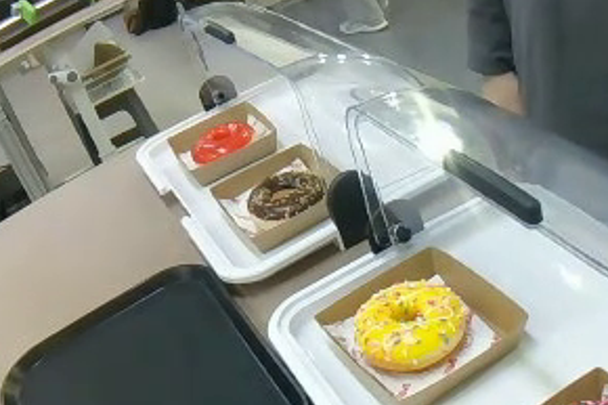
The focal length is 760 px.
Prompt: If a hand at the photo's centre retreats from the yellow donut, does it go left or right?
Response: left

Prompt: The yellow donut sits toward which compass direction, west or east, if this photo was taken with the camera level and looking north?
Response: east

